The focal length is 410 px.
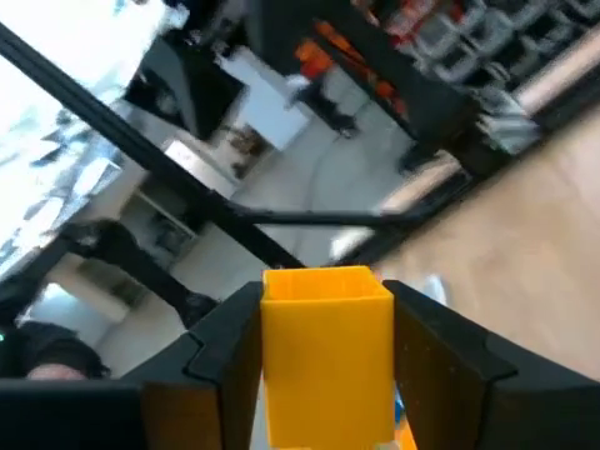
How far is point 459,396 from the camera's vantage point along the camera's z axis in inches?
2.63

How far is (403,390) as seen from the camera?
89 mm

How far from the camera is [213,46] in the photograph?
0.231 meters

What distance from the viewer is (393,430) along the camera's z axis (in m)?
0.095

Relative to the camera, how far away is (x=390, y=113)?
266.8 centimetres

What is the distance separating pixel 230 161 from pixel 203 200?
509.7 centimetres

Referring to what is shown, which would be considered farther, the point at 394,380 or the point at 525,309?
the point at 525,309

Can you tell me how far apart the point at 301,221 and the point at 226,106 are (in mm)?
479

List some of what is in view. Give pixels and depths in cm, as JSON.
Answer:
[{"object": "yellow brick", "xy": [326, 350], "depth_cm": 9.2}]

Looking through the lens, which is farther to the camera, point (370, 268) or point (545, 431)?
point (370, 268)

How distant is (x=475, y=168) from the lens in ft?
1.979

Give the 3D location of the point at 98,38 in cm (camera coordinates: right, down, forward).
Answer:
(-192.7, -178.1, 373.3)

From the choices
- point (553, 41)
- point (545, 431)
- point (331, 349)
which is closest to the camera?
point (545, 431)

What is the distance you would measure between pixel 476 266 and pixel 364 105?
2.520 meters

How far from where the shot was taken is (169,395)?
0.041 metres

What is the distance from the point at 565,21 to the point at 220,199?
6.413 ft

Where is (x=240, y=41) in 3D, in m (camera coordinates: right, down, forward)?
(-0.035, -0.107, 0.235)

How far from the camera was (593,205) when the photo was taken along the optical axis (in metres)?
0.435
